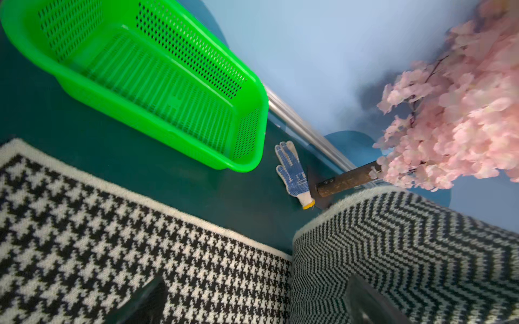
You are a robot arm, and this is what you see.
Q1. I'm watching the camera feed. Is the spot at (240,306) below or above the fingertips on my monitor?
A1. Below

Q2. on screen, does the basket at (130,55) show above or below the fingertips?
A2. Above

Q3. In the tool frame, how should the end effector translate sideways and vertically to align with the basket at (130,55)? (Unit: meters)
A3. 0.25 meters to the left, 0.12 meters up

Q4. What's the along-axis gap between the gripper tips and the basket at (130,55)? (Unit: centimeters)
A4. Approximately 35 centimeters

